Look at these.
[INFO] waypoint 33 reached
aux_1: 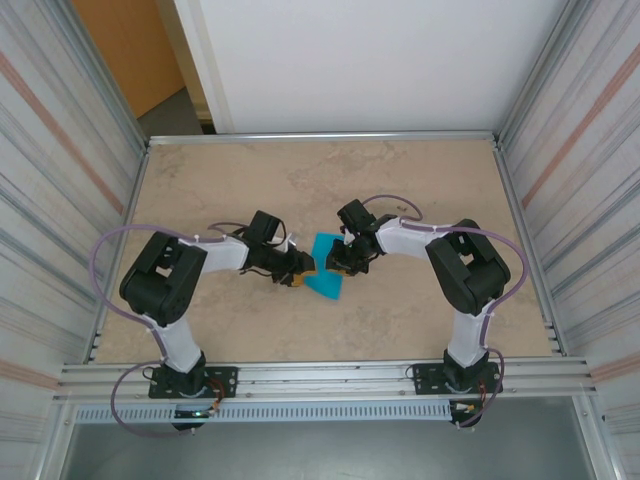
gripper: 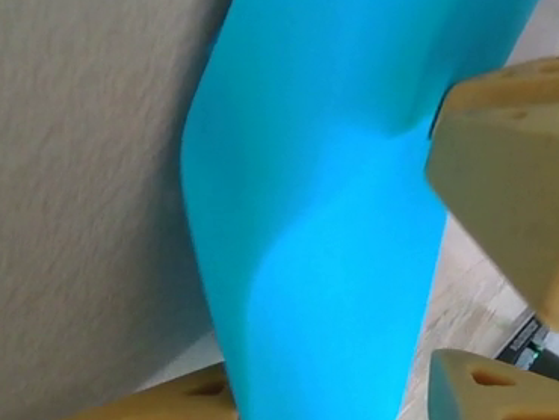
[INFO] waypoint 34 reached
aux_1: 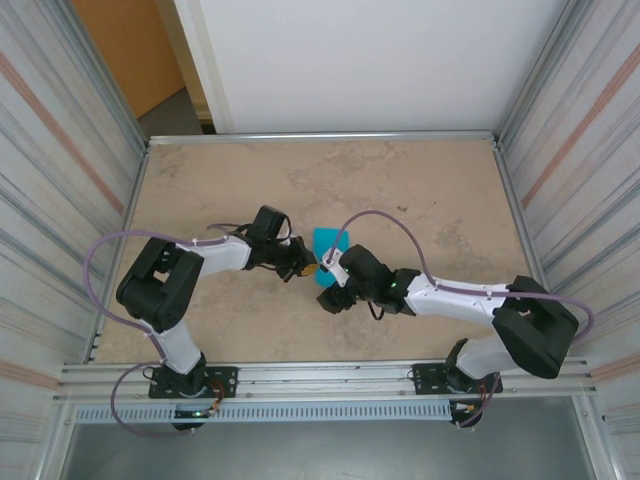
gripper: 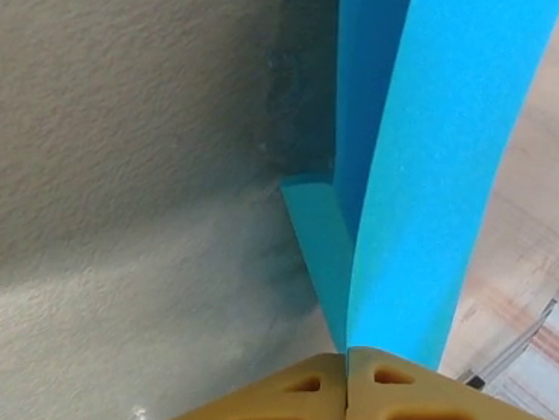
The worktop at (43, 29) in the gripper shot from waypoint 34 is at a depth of 0.069 m.
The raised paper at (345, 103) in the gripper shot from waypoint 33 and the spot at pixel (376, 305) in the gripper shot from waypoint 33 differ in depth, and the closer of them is the raised paper at (345, 103) in the gripper shot from waypoint 33.
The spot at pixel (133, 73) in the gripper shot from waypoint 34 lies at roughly 0.081 m from the camera.
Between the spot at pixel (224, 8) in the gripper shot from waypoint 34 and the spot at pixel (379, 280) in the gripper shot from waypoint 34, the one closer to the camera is the spot at pixel (224, 8) in the gripper shot from waypoint 34.
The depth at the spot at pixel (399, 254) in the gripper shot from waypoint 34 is 0.124 m.
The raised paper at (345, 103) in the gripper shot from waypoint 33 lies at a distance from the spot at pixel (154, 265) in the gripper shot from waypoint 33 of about 0.039 m.
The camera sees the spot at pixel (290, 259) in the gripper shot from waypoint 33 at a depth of 0.105 m.
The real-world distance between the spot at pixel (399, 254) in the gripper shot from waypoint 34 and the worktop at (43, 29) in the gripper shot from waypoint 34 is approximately 0.082 m.
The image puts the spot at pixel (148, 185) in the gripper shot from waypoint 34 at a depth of 0.096 m.
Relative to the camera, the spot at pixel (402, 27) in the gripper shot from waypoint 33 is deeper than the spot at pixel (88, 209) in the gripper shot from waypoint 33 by 0.026 m.
